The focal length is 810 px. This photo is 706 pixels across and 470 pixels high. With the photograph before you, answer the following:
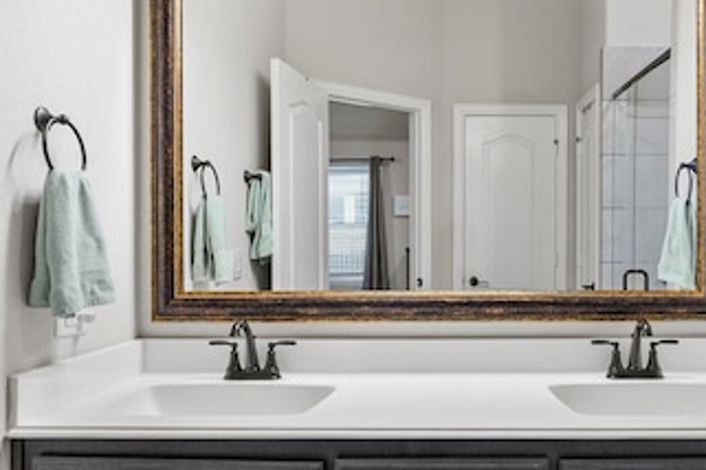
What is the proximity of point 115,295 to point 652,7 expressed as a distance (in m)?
1.53

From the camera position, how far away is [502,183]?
2.13m

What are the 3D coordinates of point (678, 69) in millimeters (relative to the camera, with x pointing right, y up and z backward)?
(868, 444, -2087)

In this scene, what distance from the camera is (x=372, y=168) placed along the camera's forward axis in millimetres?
2176

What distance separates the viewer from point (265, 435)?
155 cm

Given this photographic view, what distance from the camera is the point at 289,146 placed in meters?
2.20

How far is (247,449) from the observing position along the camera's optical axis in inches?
61.7

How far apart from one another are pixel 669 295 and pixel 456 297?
570 mm

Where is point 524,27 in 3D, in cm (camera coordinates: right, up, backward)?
(46, 55, -214)

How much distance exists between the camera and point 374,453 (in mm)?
1536

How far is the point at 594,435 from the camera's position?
147 centimetres

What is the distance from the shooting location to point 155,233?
225 cm

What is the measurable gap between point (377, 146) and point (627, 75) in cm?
69

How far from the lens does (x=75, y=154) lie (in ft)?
6.30

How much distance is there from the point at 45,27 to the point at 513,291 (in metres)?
1.25

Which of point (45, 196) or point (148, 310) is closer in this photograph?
point (45, 196)

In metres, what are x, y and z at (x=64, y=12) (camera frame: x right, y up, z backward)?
(-0.61, 0.48, -1.85)

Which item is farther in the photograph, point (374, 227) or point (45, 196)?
point (374, 227)

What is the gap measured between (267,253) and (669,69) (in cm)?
118

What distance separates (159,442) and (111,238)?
665 millimetres
